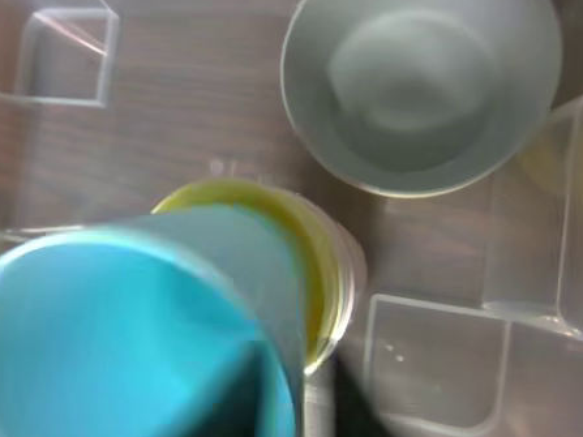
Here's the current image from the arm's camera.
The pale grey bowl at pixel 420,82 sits 0.23 m from the camera.
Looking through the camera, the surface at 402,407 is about 0.24 m away.
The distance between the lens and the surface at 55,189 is 0.31 m.
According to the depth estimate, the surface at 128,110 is 0.30 m from the camera.
